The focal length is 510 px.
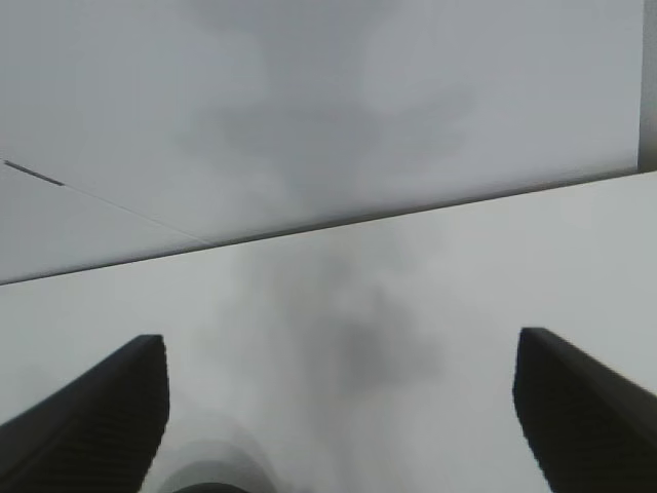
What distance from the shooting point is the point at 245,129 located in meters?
0.363

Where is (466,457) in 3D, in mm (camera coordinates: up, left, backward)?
(-150, -91, -341)

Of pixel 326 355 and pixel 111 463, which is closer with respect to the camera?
pixel 111 463

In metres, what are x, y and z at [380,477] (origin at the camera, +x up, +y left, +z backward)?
(-0.168, -0.035, -0.350)

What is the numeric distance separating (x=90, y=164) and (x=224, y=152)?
0.331ft

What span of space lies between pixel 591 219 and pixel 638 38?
0.132m

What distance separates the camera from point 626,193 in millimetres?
391

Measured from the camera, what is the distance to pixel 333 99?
1.123 feet

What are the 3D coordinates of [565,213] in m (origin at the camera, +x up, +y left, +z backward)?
(0.012, -0.182, -0.398)

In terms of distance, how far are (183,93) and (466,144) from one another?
0.209 m

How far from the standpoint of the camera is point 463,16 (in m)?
0.292

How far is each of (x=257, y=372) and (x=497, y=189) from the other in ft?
0.832

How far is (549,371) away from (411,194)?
0.358 m

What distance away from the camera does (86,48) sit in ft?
0.973

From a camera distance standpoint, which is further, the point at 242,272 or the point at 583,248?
the point at 242,272

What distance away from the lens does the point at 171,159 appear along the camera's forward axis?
1.273 feet

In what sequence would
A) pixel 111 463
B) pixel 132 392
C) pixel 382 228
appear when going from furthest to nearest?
pixel 382 228
pixel 132 392
pixel 111 463

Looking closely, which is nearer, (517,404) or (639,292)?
(517,404)

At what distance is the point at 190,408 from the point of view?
0.318ft

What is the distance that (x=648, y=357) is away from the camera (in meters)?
0.335

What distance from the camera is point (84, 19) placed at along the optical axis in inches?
10.97

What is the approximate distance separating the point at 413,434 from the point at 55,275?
15.60 inches

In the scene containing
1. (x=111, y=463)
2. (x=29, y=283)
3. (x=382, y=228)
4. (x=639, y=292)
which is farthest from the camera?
(x=29, y=283)
